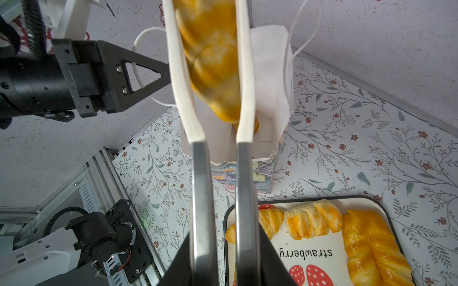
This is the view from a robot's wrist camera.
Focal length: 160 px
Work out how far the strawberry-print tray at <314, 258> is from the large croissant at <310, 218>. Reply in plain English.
Roughly 0.089 meters in a straight line.
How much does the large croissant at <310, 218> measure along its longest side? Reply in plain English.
Approximately 0.109 meters.
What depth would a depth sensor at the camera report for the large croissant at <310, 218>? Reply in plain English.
0.329 meters or so.
